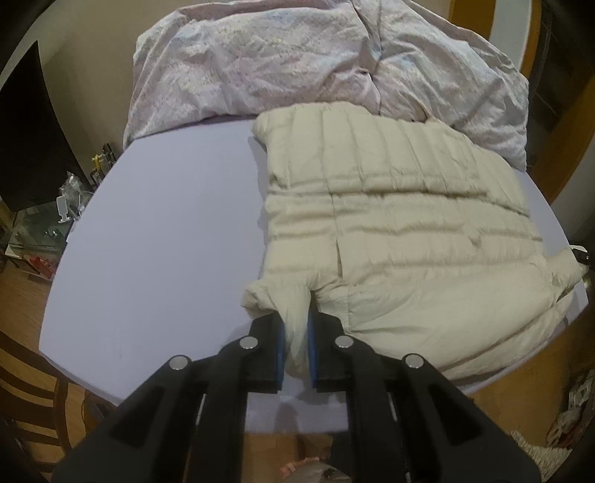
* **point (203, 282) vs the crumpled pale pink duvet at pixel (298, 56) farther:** crumpled pale pink duvet at pixel (298, 56)
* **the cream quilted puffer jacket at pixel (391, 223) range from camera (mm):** 236
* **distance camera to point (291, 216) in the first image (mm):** 238
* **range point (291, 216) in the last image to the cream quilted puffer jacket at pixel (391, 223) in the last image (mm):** 109
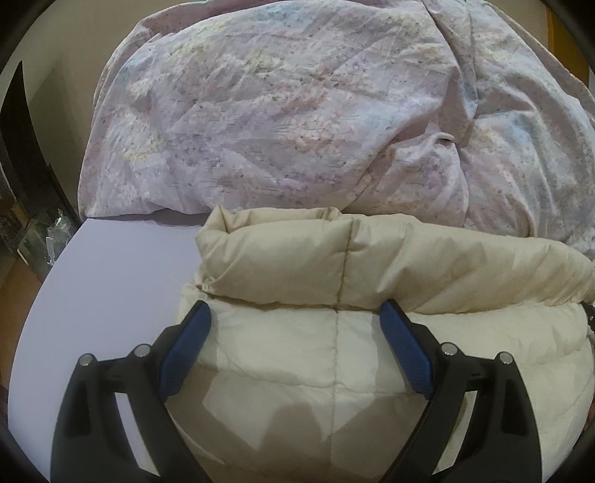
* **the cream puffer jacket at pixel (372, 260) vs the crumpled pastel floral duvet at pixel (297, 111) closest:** cream puffer jacket
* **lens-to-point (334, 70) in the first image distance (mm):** 363
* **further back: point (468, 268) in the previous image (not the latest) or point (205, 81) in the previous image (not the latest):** point (205, 81) in the previous image (not the latest)
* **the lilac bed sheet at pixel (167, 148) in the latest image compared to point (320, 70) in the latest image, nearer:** point (320, 70) in the latest image
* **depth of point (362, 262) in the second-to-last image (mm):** 205
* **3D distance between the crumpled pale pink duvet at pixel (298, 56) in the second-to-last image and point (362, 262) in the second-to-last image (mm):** 412
